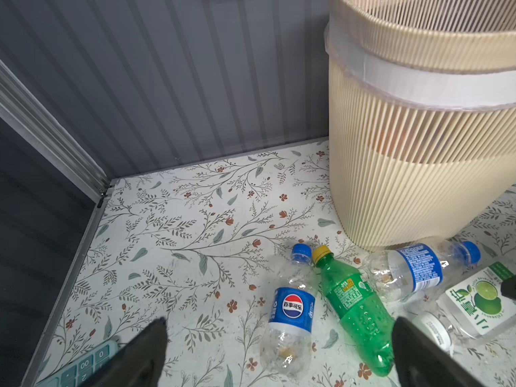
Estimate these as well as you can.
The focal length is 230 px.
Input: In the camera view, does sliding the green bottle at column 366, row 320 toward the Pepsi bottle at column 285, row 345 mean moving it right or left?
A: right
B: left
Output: B: left
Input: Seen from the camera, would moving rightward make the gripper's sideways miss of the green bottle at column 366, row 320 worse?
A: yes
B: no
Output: B: no
